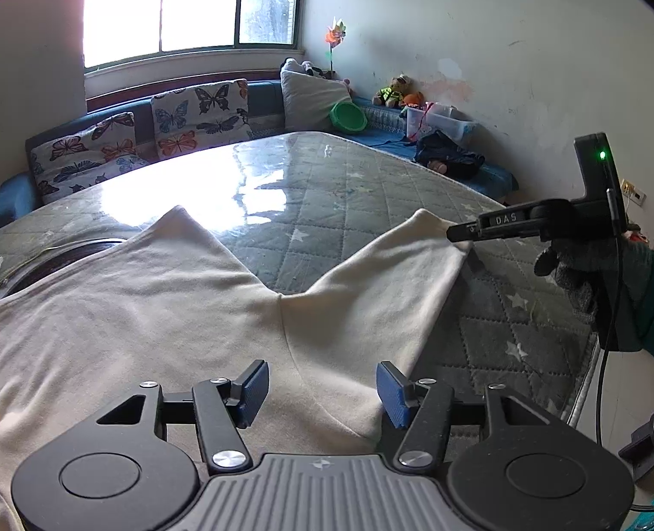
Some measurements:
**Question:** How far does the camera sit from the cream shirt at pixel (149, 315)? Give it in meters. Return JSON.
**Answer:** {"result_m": 0.222}

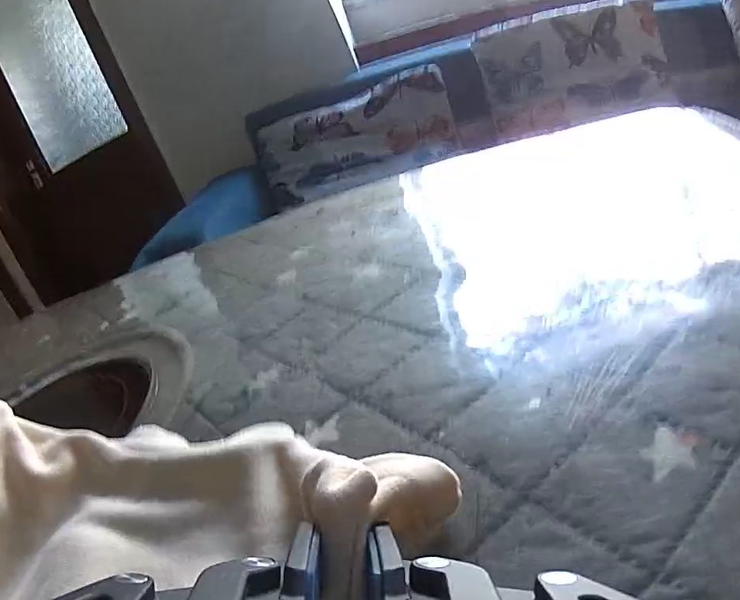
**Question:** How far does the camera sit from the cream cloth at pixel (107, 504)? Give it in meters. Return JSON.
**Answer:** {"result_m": 0.200}

